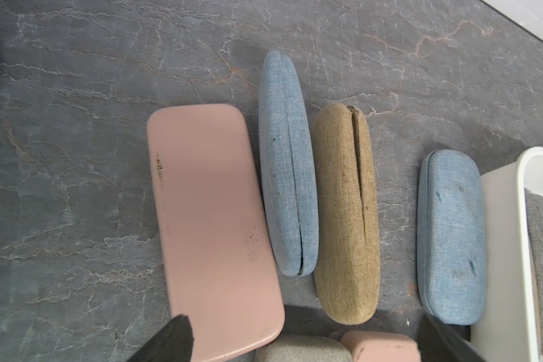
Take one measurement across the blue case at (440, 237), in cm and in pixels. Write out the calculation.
Physical span ≈ 6.5 cm
Endpoints: (416, 237), (485, 237)
Apparent span = 485 − 416 = 69 px
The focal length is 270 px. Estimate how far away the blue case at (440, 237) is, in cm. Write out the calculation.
Distance from the camera = focal length × physical span ÷ apparent span = 270 × 6.5 ÷ 69 = 25.4 cm
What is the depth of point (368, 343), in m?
0.208
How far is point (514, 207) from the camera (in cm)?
25.2
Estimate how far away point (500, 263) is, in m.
0.255
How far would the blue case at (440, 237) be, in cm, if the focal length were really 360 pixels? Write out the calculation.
Distance from the camera = focal length × physical span ÷ apparent span = 360 × 6.5 ÷ 69 = 33.9 cm
